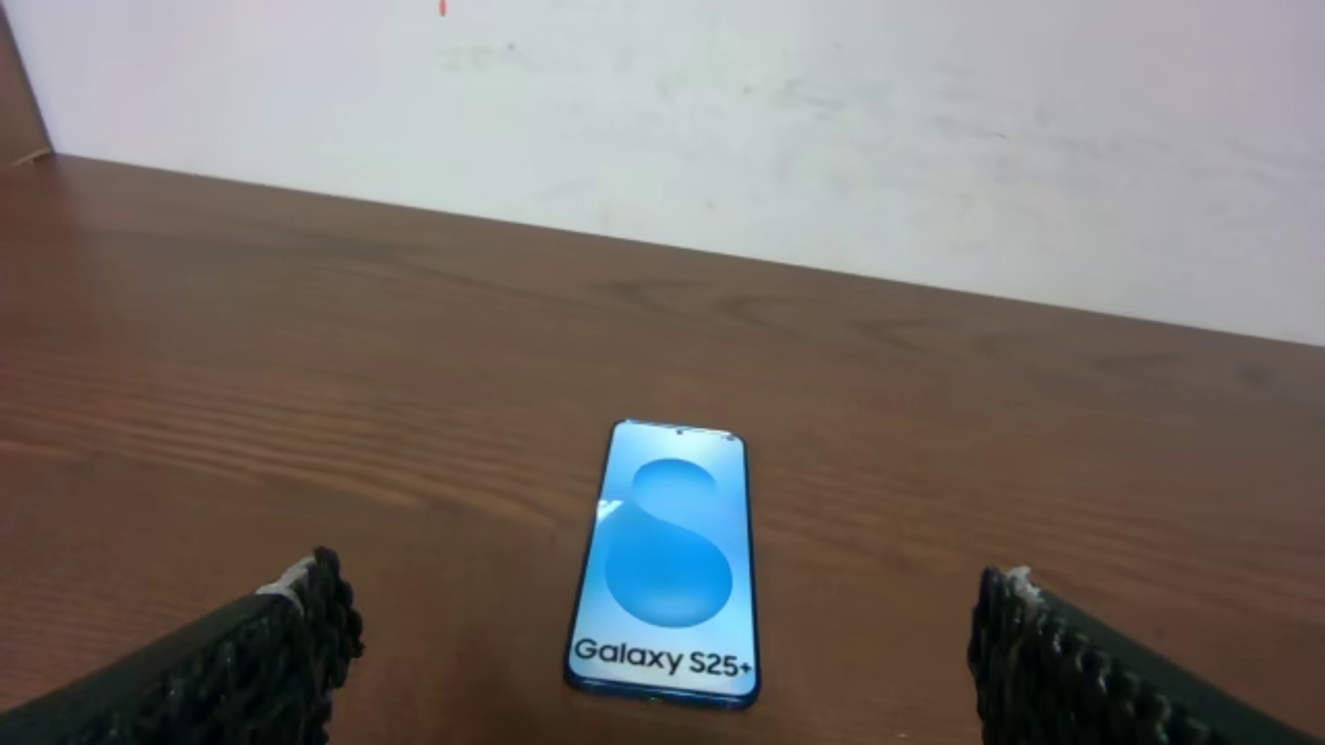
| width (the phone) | 7.4 cm |
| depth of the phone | 26.9 cm |
